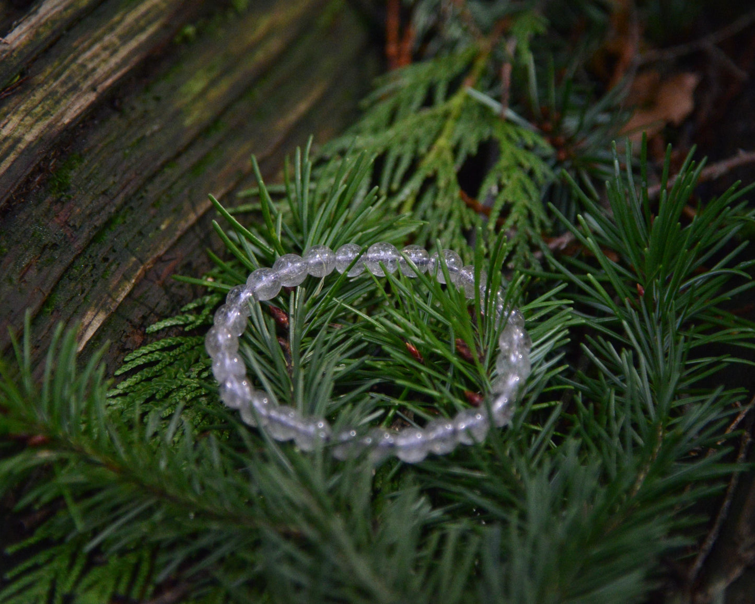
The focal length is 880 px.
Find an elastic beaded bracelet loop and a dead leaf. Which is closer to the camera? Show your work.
Elastic beaded bracelet loop: at (376, 437), depth ≈ 17.0 cm
Dead leaf: at (660, 103), depth ≈ 26.4 cm
Compare the depths: 17.0 < 26.4
Closer: elastic beaded bracelet loop
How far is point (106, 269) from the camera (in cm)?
19.4
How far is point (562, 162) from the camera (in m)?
0.232
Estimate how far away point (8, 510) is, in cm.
17.2
